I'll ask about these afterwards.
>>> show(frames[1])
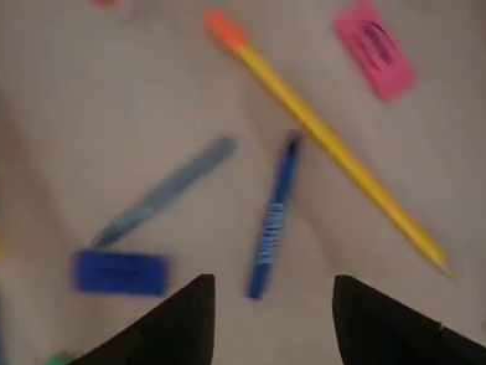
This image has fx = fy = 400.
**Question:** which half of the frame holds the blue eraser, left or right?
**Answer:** left

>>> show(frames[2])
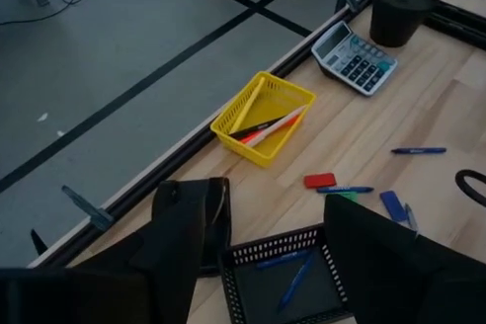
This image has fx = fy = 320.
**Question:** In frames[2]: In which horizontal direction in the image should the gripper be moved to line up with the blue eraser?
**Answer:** right

